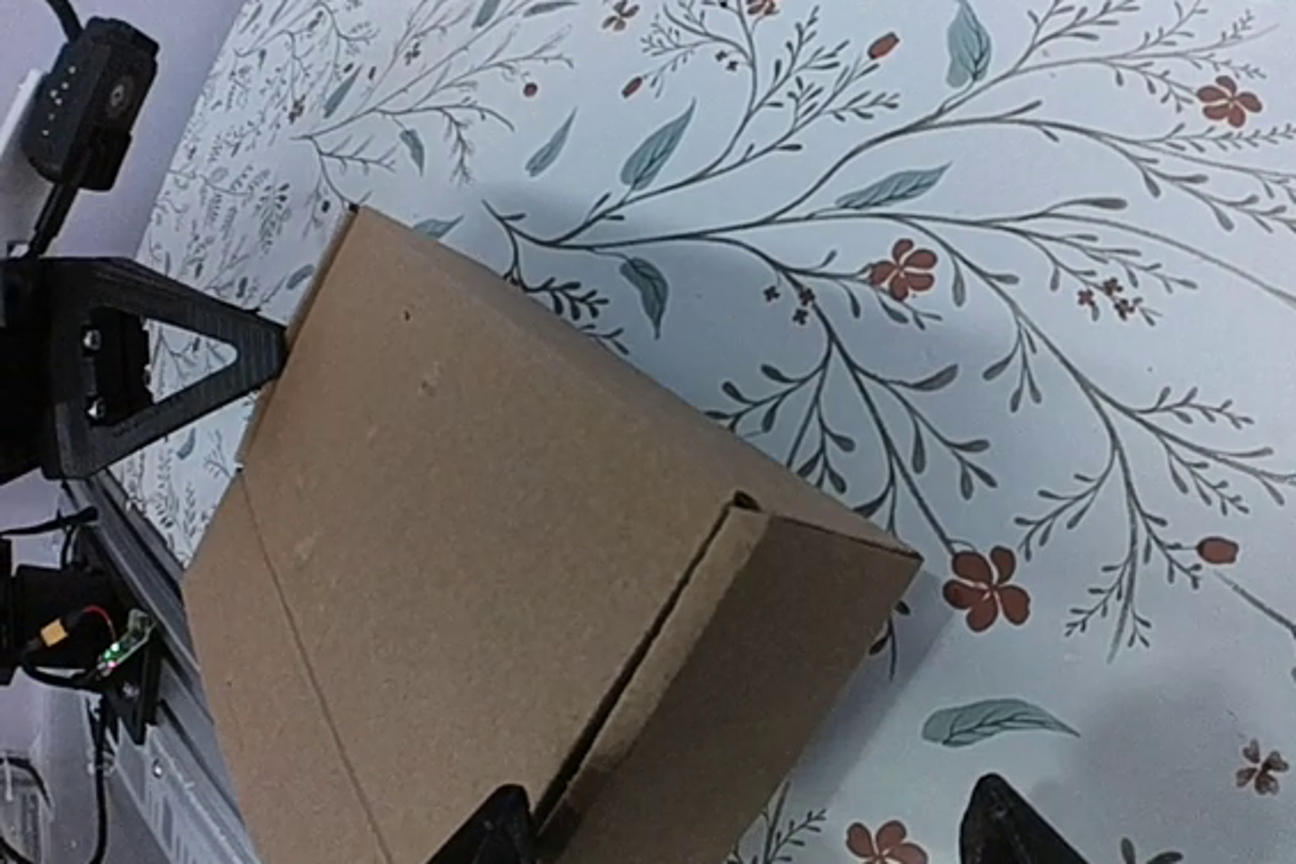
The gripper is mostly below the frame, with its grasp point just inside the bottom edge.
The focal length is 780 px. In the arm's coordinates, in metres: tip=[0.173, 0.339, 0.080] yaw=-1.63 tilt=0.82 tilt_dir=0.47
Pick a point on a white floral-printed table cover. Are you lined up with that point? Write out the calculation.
White floral-printed table cover: pixel (1033, 200)
Spot straight below the gripper: (908, 738)
Gap right in the picture ≈ 0.038 m
Gap up in the picture ≈ 0.114 m
Picture right, in the arm's axes = (cos(yaw), sin(yaw)) = (cos(-1.63), sin(-1.63)) = (-0.059, -0.998)
Picture up, in the arm's axes = (-sin(yaw), cos(yaw)) = (0.998, -0.059)
Move = gap right × picture right + gap up × picture up = 0.038 × (-0.059, -0.998) + 0.114 × (0.998, -0.059) = (0.112, -0.045) m
New position = tip + move = (0.173, 0.339) + (0.112, -0.045) = (0.285, 0.294) m
Distance to move = √(0.112² + (-0.045)²) = 0.121 m
Lined up (within 0.02 m)? 0.121 ≥ 0.02, so no
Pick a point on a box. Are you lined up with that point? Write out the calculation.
Box: pixel (487, 567)
Spot straight below the gripper: (908, 738)
Gap right in the picture ≈ -0.046 m
Gap up in the picture ≈ 0.035 m
Picture right, in the arm's axes = (cos(yaw), sin(yaw)) = (cos(-1.63), sin(-1.63)) = (-0.059, -0.998)
Picture up, in the arm's axes = (-sin(yaw), cos(yaw)) = (0.998, -0.059)
Move = gap right × picture right + gap up × picture up = -0.046 × (-0.059, -0.998) + 0.035 × (0.998, -0.059) = (0.038, 0.044) m
New position = tip + move = (0.173, 0.339) + (0.038, 0.044) = (0.211, 0.383) m
Distance to move = √(0.038² + 0.044²) = 0.058 m
Lined up (within 0.02 m)? 0.058 ≥ 0.02, so no
